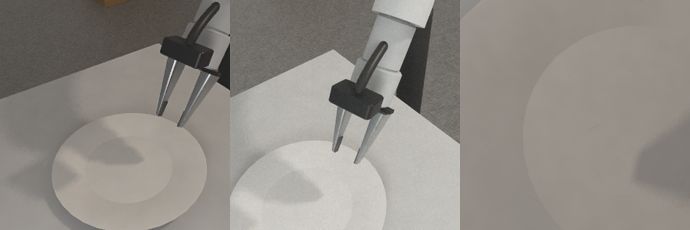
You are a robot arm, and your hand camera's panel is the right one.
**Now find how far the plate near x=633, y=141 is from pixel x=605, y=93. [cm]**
3.4 centimeters

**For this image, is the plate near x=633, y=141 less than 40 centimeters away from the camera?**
yes

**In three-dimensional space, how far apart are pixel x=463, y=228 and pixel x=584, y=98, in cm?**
9.6 centimeters

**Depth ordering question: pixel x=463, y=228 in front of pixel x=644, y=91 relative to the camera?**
yes

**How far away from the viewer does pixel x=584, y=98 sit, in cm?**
21.1 centimeters

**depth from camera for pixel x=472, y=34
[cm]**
21.1 centimeters

